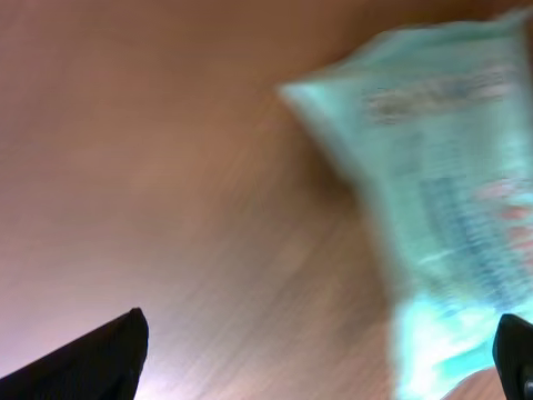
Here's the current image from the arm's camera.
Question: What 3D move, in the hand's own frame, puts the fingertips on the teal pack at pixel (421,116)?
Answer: right: 3.5 cm, up: 4.5 cm, forward: 5.4 cm

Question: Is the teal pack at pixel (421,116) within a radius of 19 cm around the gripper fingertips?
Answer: yes

